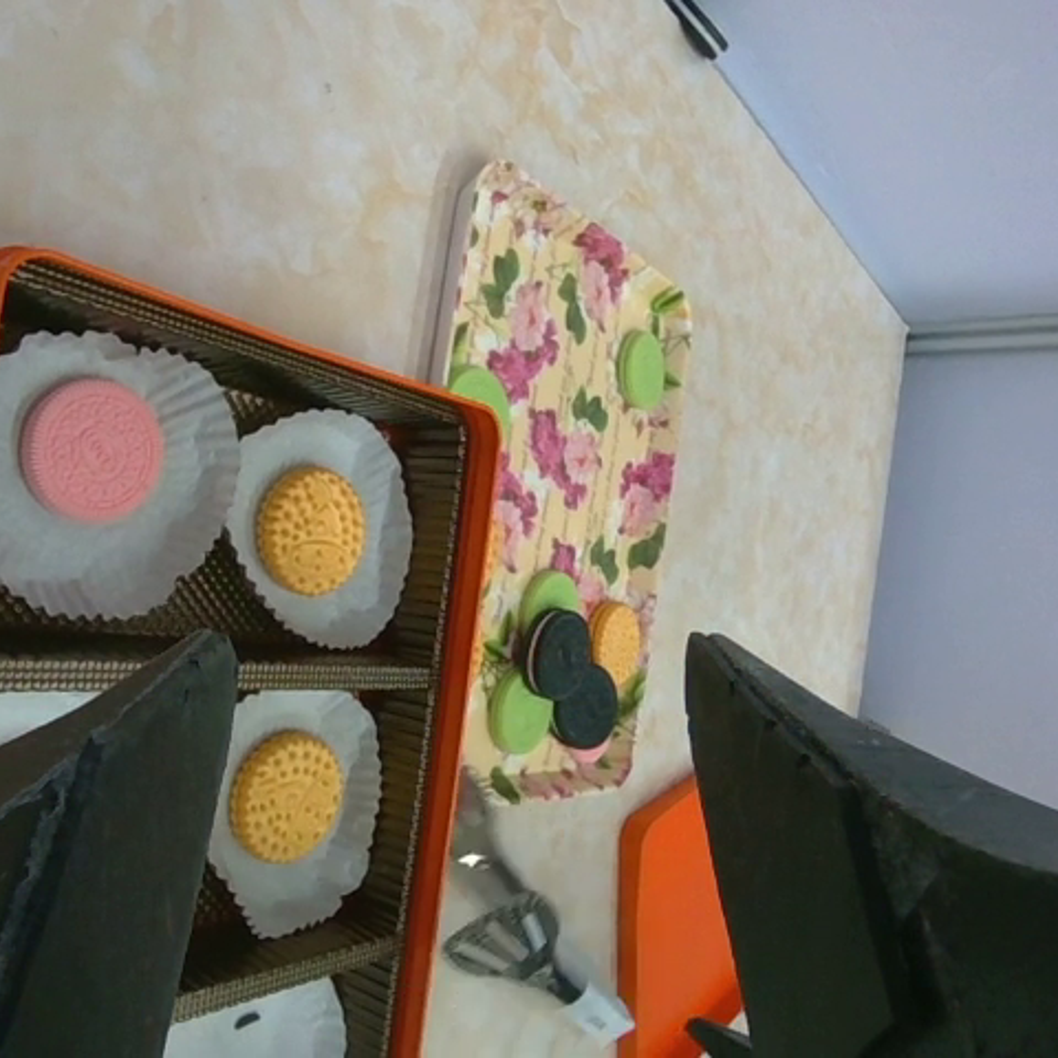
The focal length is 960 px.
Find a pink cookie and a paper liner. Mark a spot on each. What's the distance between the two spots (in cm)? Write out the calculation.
Pink cookie: pixel (93, 428), depth ≈ 29.0 cm
Paper liner: pixel (93, 571), depth ≈ 29.6 cm
Difference in the image plane ≈ 4.4 cm
Depth difference = 29.6 − 29.0 = 0.6 cm
Distance = √(difference in the image plane² + depth difference²) = √(4.4² + 0.6²) = 4.4 cm
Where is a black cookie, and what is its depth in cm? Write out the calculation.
Position in the image: (554, 655)
Edges: (556, 611), (556, 697)
Size in pixels = 697 − 611 = 86 px
Actual size ≈ 4.5 cm
Distance from the camera = focal length × actual size ÷ size in pixels = 960 × 4.5 ÷ 86 = 50.2 cm
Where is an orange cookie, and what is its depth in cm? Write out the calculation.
Position in the image: (314, 523)
Edges: (310, 468), (310, 594)
Size in pixels = 594 − 468 = 126 px
Actual size ≈ 4.8 cm
Distance from the camera = focal length × actual size ÷ size in pixels = 960 × 4.8 ÷ 126 = 36.6 cm
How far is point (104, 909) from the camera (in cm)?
9.6
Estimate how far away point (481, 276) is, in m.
0.45
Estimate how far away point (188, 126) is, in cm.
32.5
